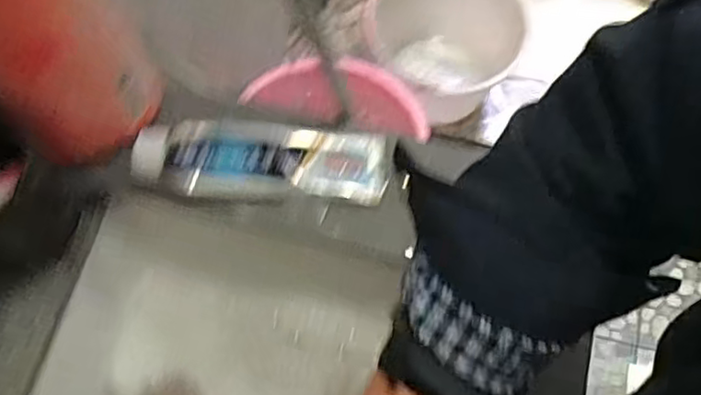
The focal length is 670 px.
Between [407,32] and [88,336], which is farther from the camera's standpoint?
[407,32]

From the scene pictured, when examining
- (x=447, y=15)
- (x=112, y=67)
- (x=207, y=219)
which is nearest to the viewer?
(x=112, y=67)

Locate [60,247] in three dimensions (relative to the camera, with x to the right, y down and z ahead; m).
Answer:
(-0.208, 0.036, 0.473)

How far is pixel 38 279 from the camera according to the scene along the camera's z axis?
1.547 feet

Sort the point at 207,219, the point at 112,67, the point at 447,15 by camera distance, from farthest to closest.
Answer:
the point at 447,15
the point at 207,219
the point at 112,67

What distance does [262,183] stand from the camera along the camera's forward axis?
504 mm

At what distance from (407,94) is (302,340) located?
0.652 meters

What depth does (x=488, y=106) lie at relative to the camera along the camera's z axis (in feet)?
4.370

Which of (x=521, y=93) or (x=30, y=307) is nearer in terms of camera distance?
(x=30, y=307)

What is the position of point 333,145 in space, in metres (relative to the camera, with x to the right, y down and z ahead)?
(-0.013, -0.041, 0.518)

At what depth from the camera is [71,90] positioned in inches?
17.32

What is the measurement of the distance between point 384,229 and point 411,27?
2.920 ft

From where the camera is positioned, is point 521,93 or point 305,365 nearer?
point 305,365

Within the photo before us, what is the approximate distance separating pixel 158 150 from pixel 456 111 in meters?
0.920

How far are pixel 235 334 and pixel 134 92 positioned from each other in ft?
0.718

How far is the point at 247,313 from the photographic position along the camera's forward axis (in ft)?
1.852

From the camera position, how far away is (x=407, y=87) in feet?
3.678

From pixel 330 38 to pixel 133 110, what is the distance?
87.9 cm

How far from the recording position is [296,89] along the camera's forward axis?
43.83 inches

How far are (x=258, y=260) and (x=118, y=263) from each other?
0.382ft

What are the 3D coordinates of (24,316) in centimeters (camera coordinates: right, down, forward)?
(-22.9, 8.4, 46.4)

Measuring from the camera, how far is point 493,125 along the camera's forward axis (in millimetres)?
1331

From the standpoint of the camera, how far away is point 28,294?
18.42 inches
